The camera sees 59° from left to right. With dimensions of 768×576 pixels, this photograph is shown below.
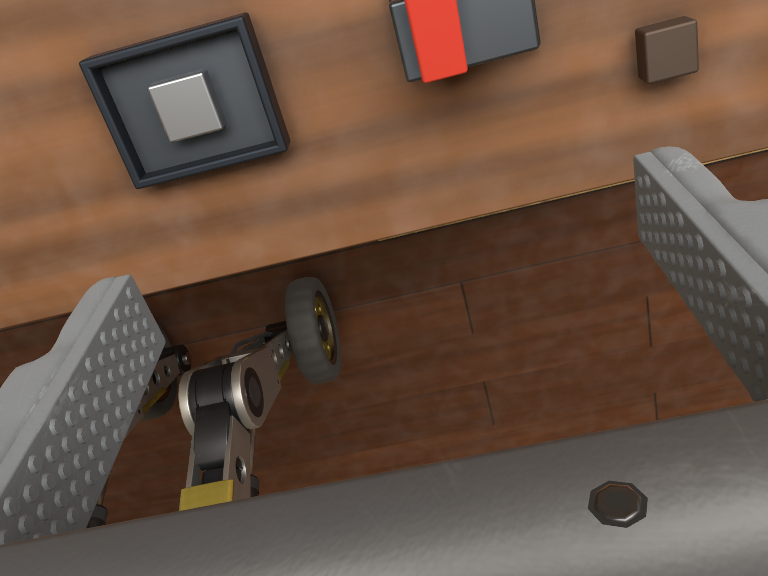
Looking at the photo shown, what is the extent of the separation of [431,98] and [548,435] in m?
1.328

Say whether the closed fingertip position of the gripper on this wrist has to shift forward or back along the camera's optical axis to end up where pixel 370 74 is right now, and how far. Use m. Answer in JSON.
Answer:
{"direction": "forward", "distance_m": 0.261}

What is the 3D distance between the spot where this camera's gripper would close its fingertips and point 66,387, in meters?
0.069

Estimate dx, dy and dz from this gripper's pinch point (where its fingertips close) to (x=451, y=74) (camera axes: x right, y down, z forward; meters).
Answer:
(0.035, -0.102, 0.200)

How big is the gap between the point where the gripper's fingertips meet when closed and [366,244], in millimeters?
1222

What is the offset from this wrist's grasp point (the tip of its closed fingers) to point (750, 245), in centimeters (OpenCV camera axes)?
(5.6, 0.1, -4.9)

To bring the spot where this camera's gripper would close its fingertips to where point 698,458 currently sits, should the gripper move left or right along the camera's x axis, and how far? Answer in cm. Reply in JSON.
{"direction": "right", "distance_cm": 2.8}

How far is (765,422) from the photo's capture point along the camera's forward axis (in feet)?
0.199

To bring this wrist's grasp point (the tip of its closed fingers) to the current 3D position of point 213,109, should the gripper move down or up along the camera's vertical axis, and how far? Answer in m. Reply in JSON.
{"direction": "up", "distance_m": 0.097}

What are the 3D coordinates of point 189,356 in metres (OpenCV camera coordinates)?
(-0.391, 0.138, 1.376)

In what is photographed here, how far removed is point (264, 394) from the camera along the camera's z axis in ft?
3.318

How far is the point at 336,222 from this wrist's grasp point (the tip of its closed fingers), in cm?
31.1

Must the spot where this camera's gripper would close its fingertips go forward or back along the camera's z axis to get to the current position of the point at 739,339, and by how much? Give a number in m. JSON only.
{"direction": "back", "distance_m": 0.049}

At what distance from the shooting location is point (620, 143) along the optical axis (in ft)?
1.425

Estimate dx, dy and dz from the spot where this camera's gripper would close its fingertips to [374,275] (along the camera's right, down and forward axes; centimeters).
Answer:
(-1.9, -1.8, 125.2)

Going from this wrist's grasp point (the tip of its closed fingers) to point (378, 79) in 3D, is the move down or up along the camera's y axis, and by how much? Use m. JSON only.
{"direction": "up", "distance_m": 0.119}

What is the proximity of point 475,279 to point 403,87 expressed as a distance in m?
1.015

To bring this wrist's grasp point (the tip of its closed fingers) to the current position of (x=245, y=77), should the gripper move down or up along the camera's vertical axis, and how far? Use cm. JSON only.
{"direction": "up", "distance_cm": 11.7}

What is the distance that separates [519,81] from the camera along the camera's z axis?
416 mm

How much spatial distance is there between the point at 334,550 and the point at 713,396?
1.693 metres
